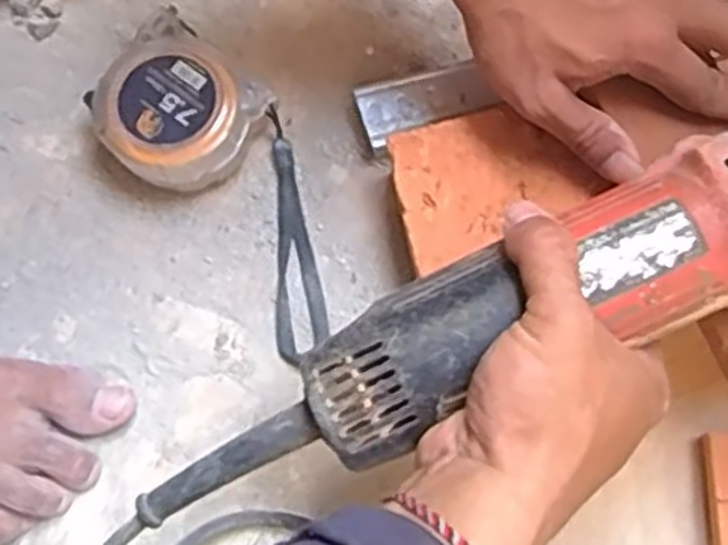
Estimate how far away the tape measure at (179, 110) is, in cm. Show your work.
Opposite edges: (115, 59), (238, 169)
Physical size ≈ 8.4 cm
Size in the image = √((238 − 115)² + (169 − 59)²) = 165 px
Focal length ≈ 910 px
Distance from the camera = focal length × physical size / size in the image = 910 × 8.4 / 165 = 46.3 cm
